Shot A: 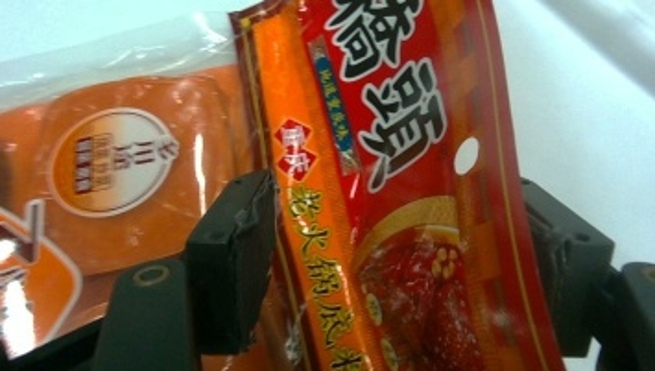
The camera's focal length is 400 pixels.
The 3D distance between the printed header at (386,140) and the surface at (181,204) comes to 61 millimetres.
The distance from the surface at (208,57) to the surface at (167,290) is 119 millimetres.
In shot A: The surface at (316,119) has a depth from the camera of 125 millimetres.
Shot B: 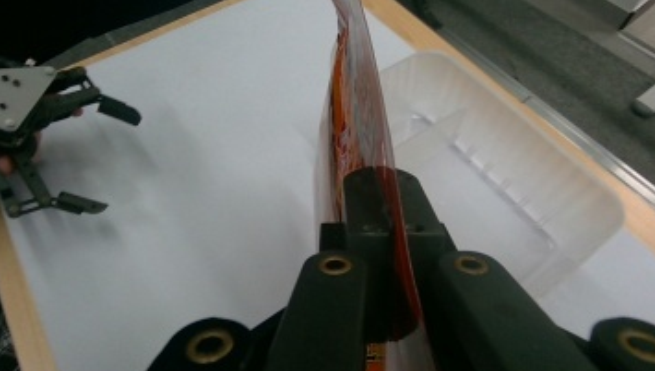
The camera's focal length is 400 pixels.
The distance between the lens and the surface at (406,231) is 79 millimetres.
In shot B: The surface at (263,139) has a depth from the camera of 456 millimetres.
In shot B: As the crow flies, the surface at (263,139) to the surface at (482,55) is 1230 millimetres.
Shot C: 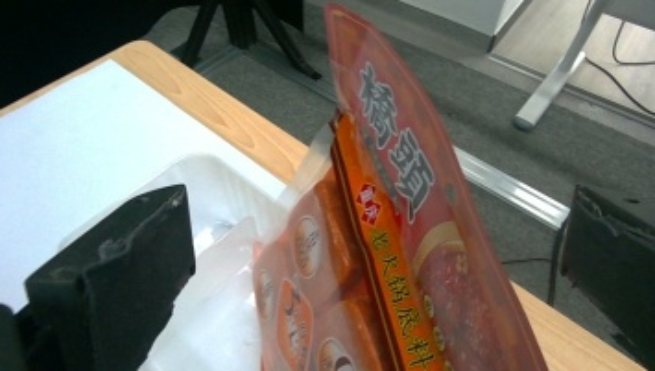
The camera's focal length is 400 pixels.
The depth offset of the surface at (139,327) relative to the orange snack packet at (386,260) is -106 millimetres.
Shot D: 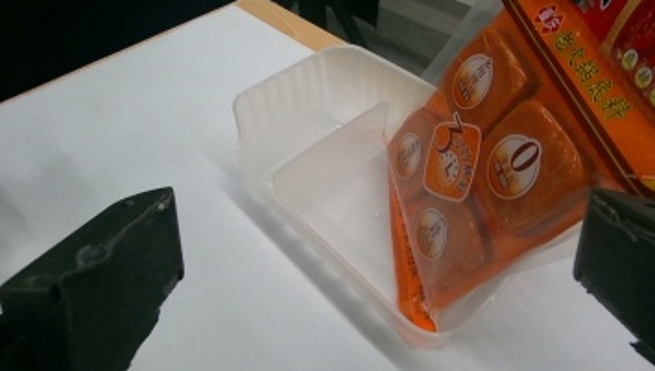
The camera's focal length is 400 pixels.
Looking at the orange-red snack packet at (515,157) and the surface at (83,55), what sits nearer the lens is the orange-red snack packet at (515,157).
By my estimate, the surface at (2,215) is 374 millimetres from the camera.
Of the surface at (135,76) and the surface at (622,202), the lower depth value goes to the surface at (622,202).
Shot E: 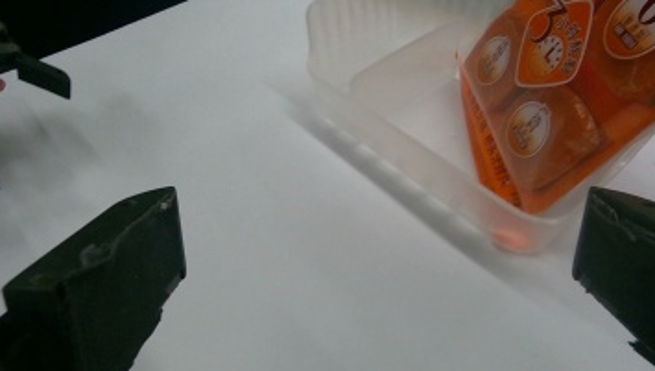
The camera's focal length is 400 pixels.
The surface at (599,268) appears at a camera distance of 77 millimetres.
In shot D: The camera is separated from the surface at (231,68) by 495 millimetres.
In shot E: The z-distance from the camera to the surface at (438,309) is 239 millimetres.
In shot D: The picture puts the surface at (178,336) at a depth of 298 millimetres.
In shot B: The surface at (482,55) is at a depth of 1423 millimetres.
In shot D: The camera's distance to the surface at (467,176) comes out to 245 millimetres.
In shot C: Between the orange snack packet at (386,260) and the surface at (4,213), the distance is 408 millimetres.
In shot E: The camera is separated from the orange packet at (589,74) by 211 millimetres.
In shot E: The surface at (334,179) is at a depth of 311 millimetres.
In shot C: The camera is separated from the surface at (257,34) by 1624 millimetres.
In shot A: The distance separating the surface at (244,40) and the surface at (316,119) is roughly 44 millimetres.
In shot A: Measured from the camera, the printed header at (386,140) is 104 millimetres away.
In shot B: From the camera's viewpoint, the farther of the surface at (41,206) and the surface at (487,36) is the surface at (487,36).
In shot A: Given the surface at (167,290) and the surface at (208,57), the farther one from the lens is the surface at (208,57).
